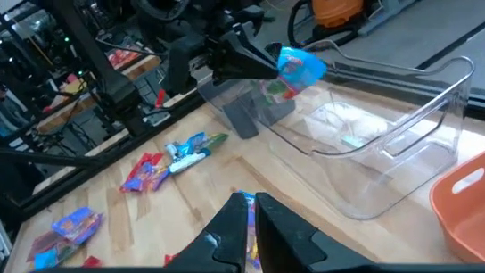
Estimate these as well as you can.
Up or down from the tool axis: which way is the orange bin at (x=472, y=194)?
It's down in the gripper's frame.
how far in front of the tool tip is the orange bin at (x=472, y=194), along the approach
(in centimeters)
Around 12.7 cm forward.
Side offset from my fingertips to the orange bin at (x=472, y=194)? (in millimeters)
Roughly 201 mm right.
